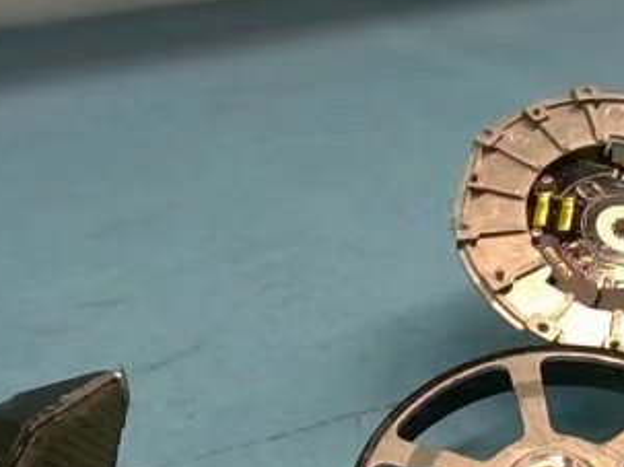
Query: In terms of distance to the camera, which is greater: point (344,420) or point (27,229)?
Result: point (27,229)
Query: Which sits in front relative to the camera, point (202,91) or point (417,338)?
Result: point (417,338)
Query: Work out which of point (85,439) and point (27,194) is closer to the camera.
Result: point (85,439)
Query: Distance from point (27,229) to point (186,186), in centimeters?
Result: 7.3
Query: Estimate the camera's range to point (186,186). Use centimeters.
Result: 37.7
